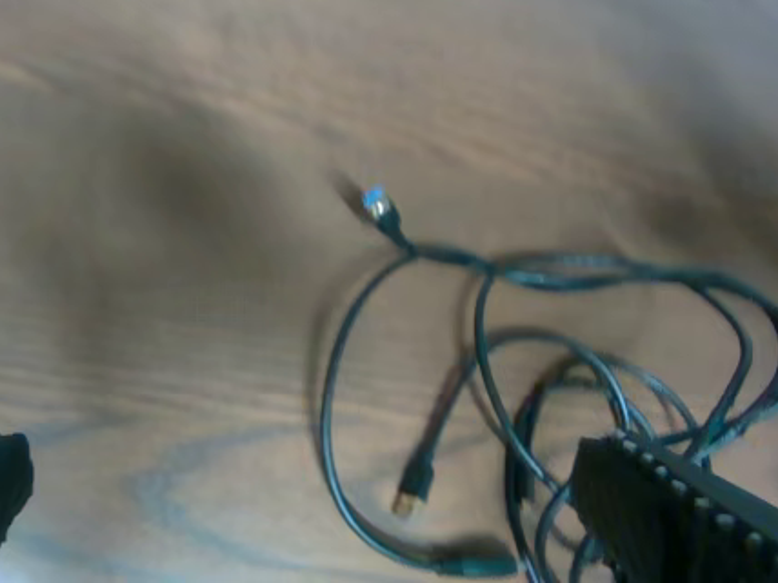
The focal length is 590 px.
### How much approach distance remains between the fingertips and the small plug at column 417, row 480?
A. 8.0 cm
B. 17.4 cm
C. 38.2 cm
B

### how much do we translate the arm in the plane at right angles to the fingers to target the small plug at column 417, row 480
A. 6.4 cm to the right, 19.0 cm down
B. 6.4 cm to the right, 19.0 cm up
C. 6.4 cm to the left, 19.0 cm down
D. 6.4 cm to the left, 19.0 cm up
A

